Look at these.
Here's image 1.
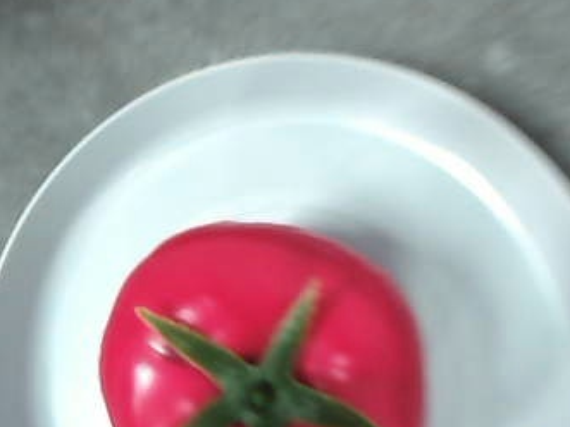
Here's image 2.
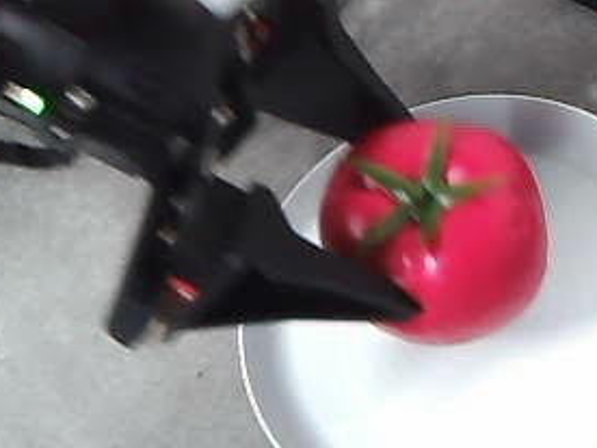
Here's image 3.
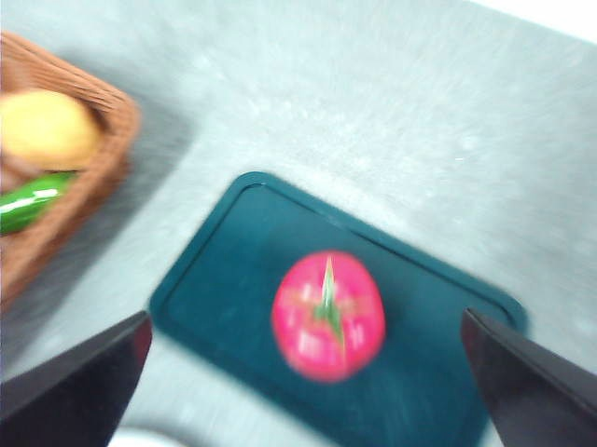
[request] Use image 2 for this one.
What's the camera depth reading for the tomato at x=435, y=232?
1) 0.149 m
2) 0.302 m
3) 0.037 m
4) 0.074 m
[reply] 2) 0.302 m
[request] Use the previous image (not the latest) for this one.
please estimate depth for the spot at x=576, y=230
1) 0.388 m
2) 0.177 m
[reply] 1) 0.388 m
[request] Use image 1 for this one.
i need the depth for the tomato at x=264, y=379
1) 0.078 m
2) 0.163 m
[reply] 2) 0.163 m
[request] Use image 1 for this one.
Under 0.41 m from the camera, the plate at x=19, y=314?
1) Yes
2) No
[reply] 1) Yes
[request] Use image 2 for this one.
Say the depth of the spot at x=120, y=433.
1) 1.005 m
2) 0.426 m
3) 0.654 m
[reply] 2) 0.426 m
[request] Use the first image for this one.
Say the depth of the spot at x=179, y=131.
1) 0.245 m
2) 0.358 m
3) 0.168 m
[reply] 1) 0.245 m
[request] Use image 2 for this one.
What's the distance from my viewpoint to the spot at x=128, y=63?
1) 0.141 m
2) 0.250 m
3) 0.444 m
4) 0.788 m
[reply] 2) 0.250 m
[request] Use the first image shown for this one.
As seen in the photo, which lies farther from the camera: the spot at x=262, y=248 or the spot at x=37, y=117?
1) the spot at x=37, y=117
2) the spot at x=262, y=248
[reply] 1) the spot at x=37, y=117
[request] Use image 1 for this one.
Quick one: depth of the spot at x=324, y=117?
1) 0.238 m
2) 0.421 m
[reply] 1) 0.238 m
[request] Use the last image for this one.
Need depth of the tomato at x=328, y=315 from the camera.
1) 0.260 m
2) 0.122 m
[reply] 1) 0.260 m
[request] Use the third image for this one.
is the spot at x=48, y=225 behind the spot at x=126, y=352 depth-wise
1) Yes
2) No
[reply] 1) Yes
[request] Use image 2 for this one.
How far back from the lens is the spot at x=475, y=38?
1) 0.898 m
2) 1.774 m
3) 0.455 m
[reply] 3) 0.455 m
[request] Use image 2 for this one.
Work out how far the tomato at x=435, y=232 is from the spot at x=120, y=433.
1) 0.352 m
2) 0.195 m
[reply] 2) 0.195 m
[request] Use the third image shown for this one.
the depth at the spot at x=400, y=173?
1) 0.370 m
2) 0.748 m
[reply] 1) 0.370 m
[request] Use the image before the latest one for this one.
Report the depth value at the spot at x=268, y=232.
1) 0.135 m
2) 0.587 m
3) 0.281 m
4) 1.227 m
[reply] 3) 0.281 m
